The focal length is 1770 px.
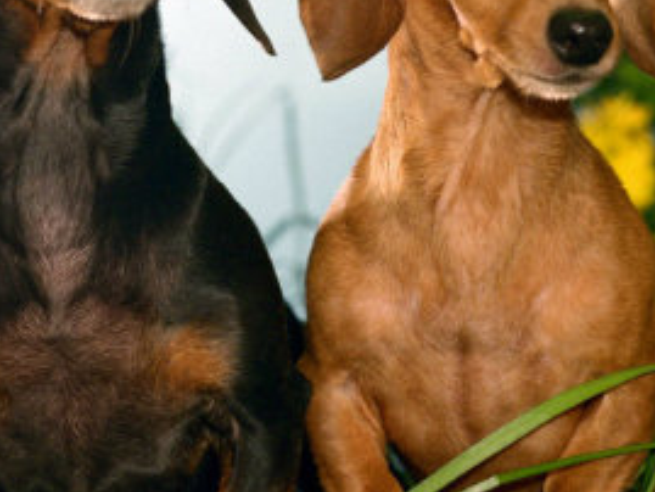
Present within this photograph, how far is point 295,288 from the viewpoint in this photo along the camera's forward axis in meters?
2.78

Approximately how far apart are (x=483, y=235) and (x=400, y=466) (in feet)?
1.51

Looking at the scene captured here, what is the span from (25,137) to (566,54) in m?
0.52

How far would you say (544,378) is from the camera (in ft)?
6.05

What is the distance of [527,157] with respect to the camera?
1894mm

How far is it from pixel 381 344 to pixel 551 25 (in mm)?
389

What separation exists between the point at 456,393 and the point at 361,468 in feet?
0.41

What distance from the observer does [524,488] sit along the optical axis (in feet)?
6.41

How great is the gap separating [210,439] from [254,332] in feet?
0.39

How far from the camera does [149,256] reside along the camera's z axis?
5.55 feet

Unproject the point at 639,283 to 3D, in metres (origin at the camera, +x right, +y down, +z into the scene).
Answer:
(0.33, 0.04, 1.88)

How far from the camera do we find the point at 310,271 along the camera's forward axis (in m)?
1.90

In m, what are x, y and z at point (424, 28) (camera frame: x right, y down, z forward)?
(0.10, -0.23, 1.90)

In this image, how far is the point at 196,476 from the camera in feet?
5.73

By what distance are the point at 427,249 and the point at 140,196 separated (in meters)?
0.33

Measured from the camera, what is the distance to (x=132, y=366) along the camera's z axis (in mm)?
1681

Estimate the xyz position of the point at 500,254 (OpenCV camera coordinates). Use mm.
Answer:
(180, 9, 1857)

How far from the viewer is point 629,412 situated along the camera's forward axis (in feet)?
5.99
